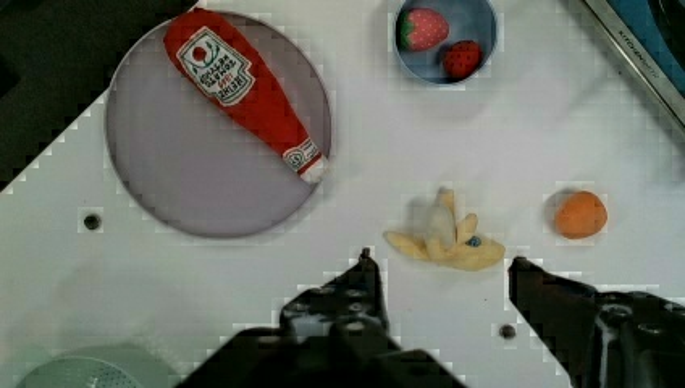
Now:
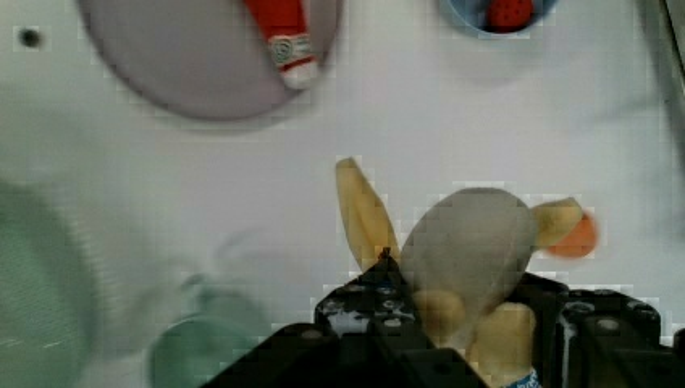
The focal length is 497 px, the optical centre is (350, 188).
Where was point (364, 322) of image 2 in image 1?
on the gripper
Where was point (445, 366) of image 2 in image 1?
on the gripper
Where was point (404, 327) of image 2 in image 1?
on the gripper
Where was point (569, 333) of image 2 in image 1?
on the gripper
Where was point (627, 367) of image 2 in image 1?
on the gripper
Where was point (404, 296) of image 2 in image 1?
on the gripper
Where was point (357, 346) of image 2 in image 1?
on the gripper
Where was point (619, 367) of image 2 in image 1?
on the gripper
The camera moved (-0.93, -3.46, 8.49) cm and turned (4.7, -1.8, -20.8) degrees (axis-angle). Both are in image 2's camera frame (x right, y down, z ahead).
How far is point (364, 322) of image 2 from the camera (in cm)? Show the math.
Match in image 1: it moves with the camera, so can't triangulate
Depth by eye ≈ 11.4 cm
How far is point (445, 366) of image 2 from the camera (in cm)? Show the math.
Match in image 1: it moves with the camera, so can't triangulate
Depth by eye ≈ 8.6 cm
